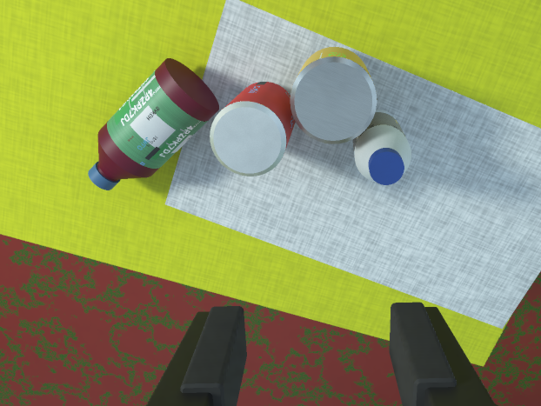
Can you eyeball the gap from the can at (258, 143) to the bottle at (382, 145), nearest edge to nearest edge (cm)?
~6.2 centimetres
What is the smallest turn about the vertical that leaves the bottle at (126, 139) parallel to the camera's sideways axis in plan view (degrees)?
~44°
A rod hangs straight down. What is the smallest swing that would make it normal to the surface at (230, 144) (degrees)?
~0°
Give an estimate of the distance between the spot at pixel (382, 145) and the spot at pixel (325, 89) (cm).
~7.0 centimetres
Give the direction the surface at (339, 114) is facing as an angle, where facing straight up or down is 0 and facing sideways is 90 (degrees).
~0°
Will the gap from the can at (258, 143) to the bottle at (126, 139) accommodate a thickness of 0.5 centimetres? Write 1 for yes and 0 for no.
1
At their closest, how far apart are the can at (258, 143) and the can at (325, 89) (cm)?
~0.9 centimetres
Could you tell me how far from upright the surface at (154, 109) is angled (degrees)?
~78°
